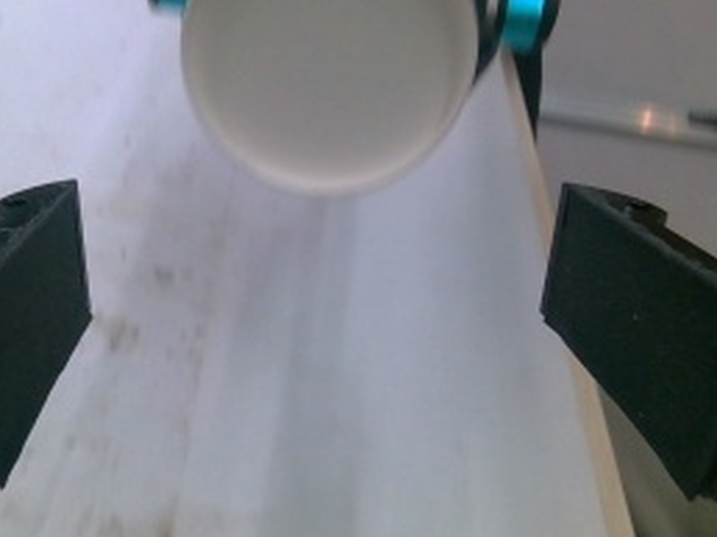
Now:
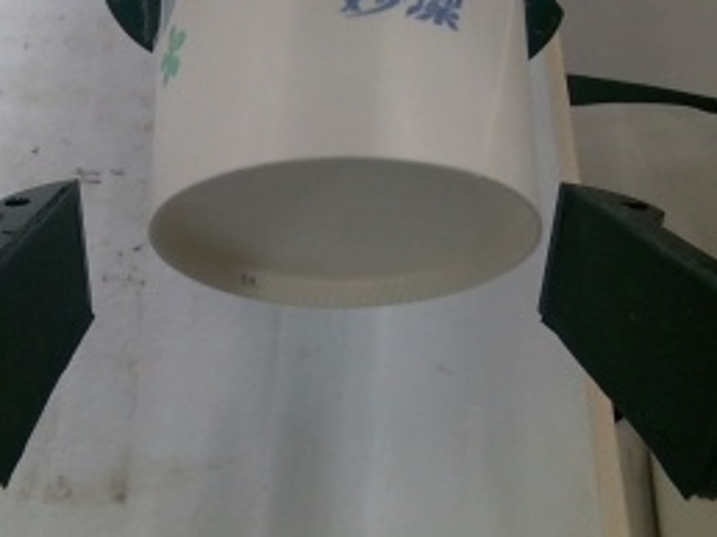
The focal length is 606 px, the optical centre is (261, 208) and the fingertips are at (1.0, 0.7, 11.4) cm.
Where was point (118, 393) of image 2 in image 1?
[171, 447]
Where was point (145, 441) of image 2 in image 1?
[193, 489]
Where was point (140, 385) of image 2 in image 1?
[191, 441]
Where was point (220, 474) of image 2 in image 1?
[258, 526]
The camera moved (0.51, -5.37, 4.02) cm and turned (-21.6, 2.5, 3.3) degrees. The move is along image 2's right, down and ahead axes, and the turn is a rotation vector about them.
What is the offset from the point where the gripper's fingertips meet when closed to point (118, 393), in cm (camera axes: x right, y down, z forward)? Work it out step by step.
In image 1: (171, 447)
Lens distortion: small
Corrected for the turn = (171, 447) rotated by (21.6, -2.5, -3.3) degrees = (158, 213)
Shift in y = 213 - 393 = -180 px
Pixels from centre = 213 - 208 = 5 px
Depth = (focal length * move down - pixels from centre * move ahead) / shift = (606 * (-5.37) - 5 * 4.02) / (-180) = (-3254.22 - 20.1) / (-180) = -3274.32 / (-180) = 18.2 cm
Right of the camera = (x - centre x) * depth / focal length = (118 - 261) * 18.2 / 606 = -4.3 cm
Down from the camera = (y - centre y) * depth / focal length = (393 - 208) * 18.2 / 606 = 5.6 cm
From the fingertips = (right, down, depth) - fingertips = (-4.3, 5.6, 18.2) - (1.0, 0.7, 11.4) = (-5.3, 4.9, 6.8) cm
Between the fingers? no
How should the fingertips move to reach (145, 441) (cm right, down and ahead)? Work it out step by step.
In image 1: (193, 489)
Lens distortion: small
Corrected for the turn = (193, 489) rotated by (21.6, -2.5, -3.3) degrees = (182, 247)
Shift in y = 247 - 441 = -194 px
Pixels from centre = 247 - 208 = 39 px
Depth = (focal length * move down - pixels from centre * move ahead) / shift = (606 * (-5.37) - 39 * 4.02) / (-194) = (-3254.22 - 156.78) / (-194) = -3411 / (-194) = 17.6 cm
Right of the camera = (x - centre x) * depth / focal length = (145 - 261) * 17.6 / 606 = -3.4 cm
Down from the camera = (y - centre y) * depth / focal length = (441 - 208) * 17.6 / 606 = 6.8 cm
From the fingertips = (right, down, depth) - fingertips = (-3.4, 6.8, 17.6) - (1.0, 0.7, 11.4) = (-4.4, 6.1, 6.2) cm
Between the fingers? no
